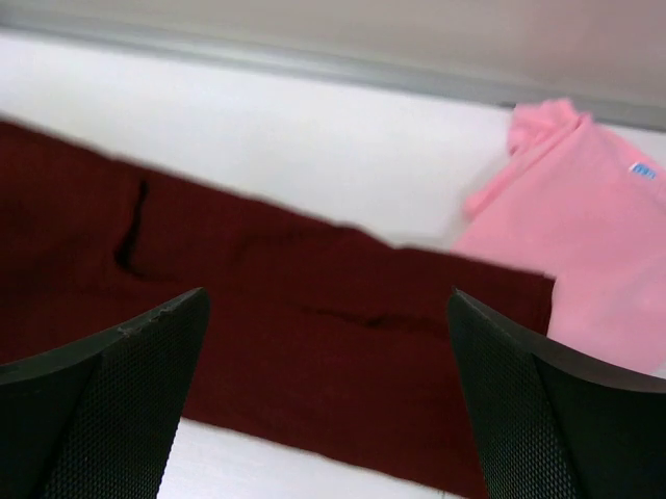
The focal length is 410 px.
Looking at this photo, what's the depth of point (388, 198), in inches?

15.2 inches

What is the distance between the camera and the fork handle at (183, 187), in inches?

not visible

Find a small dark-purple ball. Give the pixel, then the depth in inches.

not in this picture

